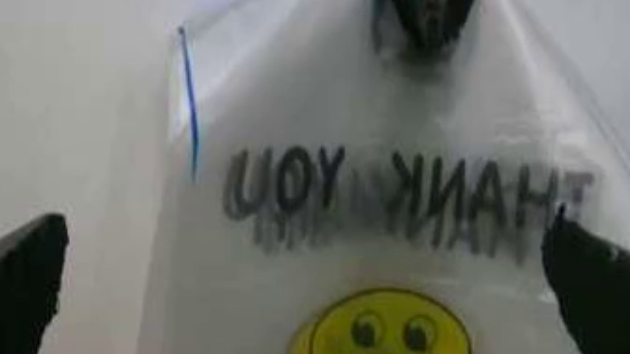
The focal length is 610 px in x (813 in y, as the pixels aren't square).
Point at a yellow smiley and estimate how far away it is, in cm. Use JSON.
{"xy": [390, 345], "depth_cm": 41.1}
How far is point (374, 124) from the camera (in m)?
0.387
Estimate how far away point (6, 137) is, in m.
0.365
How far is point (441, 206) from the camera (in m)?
0.396
